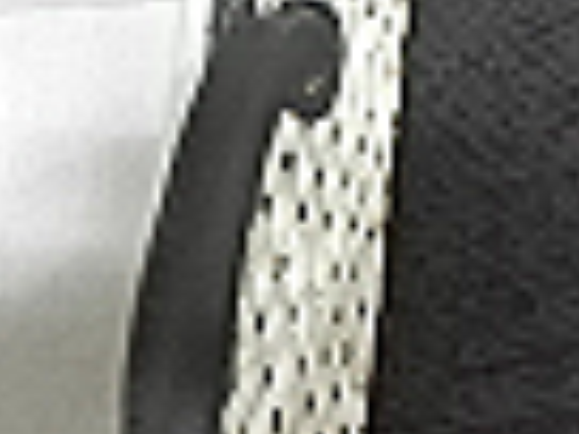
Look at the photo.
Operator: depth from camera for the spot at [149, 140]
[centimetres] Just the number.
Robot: 33
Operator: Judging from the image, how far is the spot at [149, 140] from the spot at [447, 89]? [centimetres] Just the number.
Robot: 13
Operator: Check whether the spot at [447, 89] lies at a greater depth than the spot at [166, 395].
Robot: Yes.
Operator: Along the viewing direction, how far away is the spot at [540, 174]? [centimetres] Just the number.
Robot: 31
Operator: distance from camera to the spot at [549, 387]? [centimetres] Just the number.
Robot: 30
